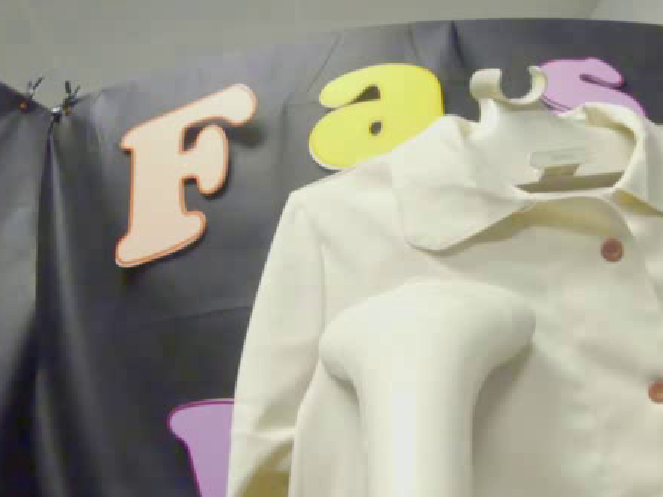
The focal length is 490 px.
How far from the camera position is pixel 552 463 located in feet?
0.676

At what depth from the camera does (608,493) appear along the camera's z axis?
0.191 metres

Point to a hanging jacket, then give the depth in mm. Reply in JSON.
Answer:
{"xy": [612, 387], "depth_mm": 222}

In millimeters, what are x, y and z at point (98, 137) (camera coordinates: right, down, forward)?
(-466, -261, 883)

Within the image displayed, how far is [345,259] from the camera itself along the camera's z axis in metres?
0.298

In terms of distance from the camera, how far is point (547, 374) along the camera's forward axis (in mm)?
233

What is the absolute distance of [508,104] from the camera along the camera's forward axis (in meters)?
0.367

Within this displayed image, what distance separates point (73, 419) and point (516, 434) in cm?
66.3

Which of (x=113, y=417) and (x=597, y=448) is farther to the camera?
(x=113, y=417)

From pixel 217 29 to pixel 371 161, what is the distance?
2.127m

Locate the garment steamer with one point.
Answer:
(424, 463)

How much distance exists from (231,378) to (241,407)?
40.4cm

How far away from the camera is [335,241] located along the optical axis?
0.309 metres

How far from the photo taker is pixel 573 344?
0.240 m

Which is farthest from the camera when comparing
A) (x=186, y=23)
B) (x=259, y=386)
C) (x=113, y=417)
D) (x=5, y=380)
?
(x=186, y=23)

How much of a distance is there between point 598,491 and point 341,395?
0.148m

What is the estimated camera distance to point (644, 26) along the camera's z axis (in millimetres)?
847

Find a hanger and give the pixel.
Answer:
[525,109]

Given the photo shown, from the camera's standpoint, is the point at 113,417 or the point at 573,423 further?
the point at 113,417

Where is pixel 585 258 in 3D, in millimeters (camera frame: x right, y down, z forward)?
(150, 3, 267)
